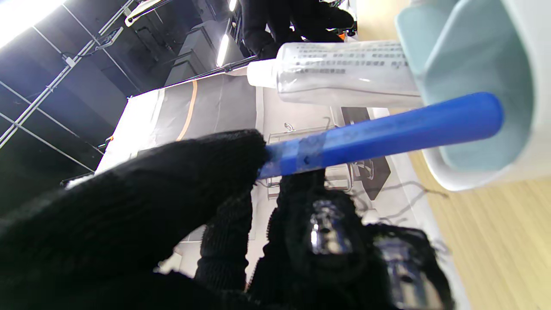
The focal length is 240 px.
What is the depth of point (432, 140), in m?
0.084
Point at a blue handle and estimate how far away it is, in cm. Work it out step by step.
Location: (378, 133)
Edges: (376, 119), (383, 156)
Apparent size = √((383 − 376)² + (156 − 119)²) = 38 px
True size ≈ 1.4 cm
Depth = focal length × true size / apparent size = 240 × 1.4 / 38 = 8.8 cm
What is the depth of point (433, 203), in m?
0.417
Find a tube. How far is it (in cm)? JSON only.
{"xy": [345, 72], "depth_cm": 12.5}
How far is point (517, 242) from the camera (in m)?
0.224
